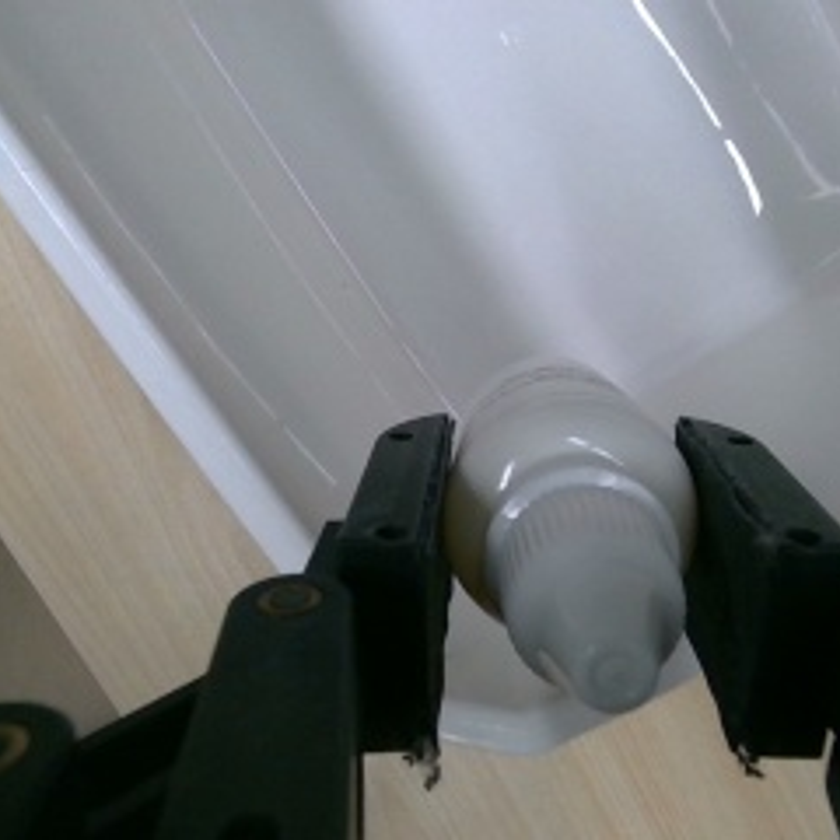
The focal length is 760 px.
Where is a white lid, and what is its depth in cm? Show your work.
Location: (582, 568)
Opposite edges: (507, 533), (673, 644)
Span in the image = sqrt((673 - 507)^2 + (644 - 533)^2) = 200 px
Physical span: about 2.0 cm
Distance = focal length * physical span / span in the image = 760 * 2.0 / 200 = 7.6 cm
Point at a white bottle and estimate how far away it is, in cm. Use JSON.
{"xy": [572, 509], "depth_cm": 7.9}
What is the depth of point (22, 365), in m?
0.235
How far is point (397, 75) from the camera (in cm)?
22.0
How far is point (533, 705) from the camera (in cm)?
11.9
